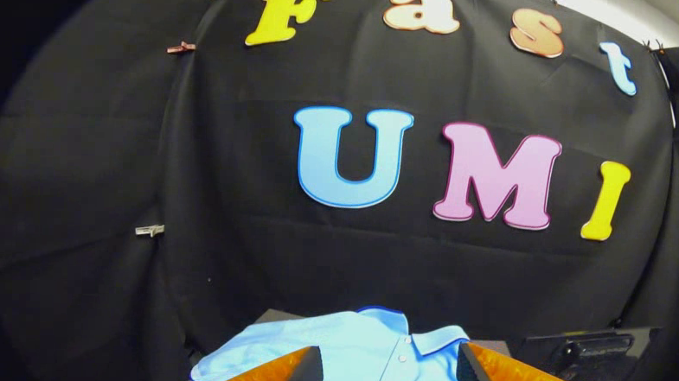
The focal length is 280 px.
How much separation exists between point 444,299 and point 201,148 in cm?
96.5

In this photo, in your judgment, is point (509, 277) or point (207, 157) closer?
point (509, 277)

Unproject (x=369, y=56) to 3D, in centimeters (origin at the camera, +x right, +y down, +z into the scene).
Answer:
(6.6, -45.4, 72.4)

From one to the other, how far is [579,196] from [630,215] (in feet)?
0.925

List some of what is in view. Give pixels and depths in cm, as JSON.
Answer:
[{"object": "black cloth booth wall", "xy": [221, 208], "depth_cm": 86.5}]

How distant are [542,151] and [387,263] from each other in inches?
23.62

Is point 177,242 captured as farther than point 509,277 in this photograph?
Yes

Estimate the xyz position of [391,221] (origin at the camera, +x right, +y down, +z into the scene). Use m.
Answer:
(0.142, 0.098, 0.756)

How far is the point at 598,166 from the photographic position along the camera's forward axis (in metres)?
0.586

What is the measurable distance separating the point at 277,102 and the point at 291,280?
63.0 centimetres

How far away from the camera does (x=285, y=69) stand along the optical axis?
2.549 ft

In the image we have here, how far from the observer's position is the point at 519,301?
67.8 cm

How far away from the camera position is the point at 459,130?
69.3 cm

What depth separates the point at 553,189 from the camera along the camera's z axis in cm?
63.6

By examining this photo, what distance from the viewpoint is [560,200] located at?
63.1cm

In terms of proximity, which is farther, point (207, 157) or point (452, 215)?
point (207, 157)

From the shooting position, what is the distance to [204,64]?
0.824 metres

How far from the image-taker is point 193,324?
847mm
